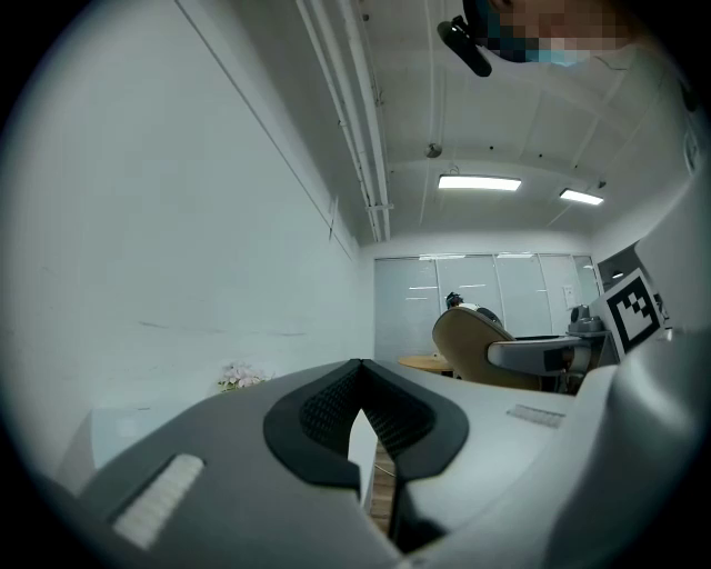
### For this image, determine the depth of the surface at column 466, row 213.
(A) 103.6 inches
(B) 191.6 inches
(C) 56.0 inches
A

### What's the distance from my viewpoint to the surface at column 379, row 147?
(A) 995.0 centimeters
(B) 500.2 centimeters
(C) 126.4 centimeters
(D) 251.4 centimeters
C

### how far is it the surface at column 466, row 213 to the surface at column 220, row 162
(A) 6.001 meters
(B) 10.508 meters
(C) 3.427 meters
C

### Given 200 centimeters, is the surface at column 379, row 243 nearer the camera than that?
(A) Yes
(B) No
B

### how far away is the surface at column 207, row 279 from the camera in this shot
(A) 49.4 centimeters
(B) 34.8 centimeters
A

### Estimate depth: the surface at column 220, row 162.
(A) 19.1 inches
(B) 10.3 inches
A

